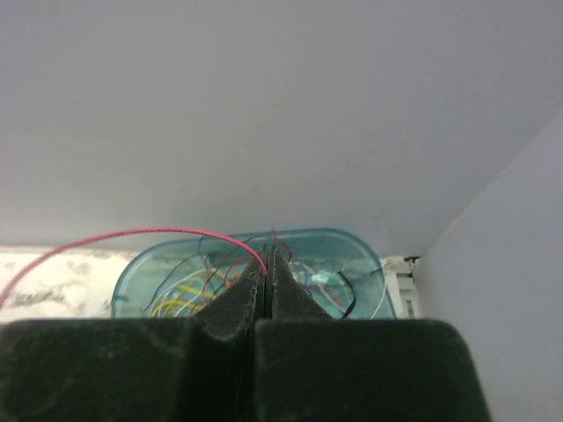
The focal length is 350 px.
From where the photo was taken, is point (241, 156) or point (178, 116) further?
point (241, 156)

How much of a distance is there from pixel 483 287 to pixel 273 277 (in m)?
0.424

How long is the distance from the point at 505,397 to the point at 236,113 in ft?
1.430

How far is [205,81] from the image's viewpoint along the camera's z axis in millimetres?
301

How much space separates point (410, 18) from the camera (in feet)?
0.842

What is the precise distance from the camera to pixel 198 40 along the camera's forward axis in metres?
0.270

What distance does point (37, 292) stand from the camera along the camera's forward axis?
516 mm

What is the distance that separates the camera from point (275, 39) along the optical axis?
26.9 cm

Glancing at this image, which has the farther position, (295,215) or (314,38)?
(295,215)

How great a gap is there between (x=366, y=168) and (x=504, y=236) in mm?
181

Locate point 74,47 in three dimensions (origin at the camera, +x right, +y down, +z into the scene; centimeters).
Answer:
(-16.8, -13.2, 27.3)

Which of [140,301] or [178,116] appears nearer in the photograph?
[178,116]

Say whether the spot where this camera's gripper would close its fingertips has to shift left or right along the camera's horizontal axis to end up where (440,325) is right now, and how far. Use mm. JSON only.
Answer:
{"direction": "right", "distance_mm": 22}

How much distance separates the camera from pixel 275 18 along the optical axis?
0.841 ft

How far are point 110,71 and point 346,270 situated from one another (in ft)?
1.406

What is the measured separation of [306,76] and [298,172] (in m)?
0.131

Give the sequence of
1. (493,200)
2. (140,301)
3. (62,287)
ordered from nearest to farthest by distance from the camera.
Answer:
(493,200)
(140,301)
(62,287)

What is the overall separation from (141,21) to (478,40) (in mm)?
263

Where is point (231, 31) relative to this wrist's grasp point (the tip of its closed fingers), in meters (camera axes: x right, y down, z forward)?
(-0.034, -0.159, 0.115)

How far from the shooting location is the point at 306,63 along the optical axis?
0.943 ft

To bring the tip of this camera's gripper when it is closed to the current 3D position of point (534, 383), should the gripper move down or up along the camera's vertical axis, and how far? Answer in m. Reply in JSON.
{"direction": "down", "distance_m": 0.157}

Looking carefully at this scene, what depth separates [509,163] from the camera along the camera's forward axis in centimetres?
39.4

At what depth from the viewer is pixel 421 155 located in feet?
1.259

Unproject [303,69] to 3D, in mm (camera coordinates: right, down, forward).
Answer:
(17, -122, 292)

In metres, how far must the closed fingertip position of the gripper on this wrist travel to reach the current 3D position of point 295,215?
0.339

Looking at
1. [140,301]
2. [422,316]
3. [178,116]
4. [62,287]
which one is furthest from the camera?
[422,316]

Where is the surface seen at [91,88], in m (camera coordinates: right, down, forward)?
(-0.172, -0.111, 0.306)
